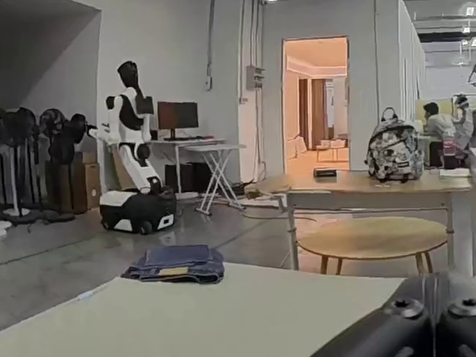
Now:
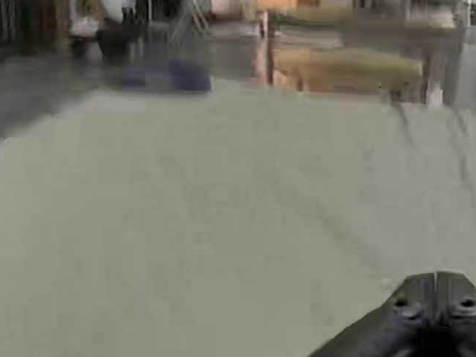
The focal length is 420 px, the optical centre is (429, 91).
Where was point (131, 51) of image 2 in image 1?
[160, 222]
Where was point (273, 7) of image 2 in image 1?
[296, 178]
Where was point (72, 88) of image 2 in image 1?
[103, 256]
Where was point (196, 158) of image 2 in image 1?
[206, 350]
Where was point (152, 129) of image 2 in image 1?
[165, 318]
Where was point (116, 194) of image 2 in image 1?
out of view
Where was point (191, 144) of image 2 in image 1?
[202, 335]
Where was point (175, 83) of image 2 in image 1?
[190, 270]
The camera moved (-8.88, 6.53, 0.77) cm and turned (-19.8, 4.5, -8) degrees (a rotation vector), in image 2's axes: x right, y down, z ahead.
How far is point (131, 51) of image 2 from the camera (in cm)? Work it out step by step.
In image 1: (160, 222)
Lens distortion: too large to triangulate
Depth ≈ 310.6 cm
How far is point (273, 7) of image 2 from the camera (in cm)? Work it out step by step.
In image 1: (296, 178)
Lens distortion: too large to triangulate
Depth ≈ 171.3 cm
